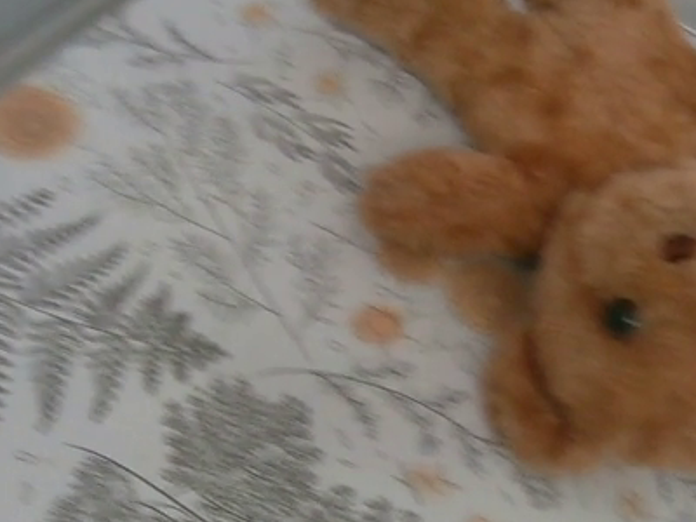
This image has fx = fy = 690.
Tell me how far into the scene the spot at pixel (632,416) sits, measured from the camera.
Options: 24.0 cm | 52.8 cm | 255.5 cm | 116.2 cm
24.0 cm
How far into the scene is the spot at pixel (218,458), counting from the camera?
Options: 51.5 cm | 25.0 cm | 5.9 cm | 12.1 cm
25.0 cm
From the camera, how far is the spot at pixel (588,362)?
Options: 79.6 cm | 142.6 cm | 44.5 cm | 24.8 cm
24.8 cm
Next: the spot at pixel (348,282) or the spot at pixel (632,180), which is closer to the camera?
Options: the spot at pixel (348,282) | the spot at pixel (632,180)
the spot at pixel (632,180)
